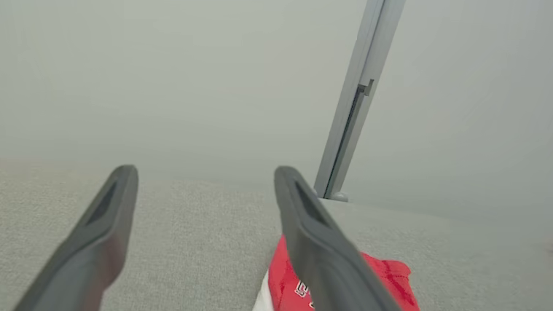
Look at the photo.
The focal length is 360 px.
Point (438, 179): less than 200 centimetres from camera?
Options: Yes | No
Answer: Yes
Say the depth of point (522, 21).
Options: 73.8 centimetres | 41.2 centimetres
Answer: 73.8 centimetres
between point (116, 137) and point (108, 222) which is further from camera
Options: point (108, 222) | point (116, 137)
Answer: point (116, 137)
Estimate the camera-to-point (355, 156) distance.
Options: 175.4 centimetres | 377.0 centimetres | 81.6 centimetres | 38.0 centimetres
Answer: 81.6 centimetres
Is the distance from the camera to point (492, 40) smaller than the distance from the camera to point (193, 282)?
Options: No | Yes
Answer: No
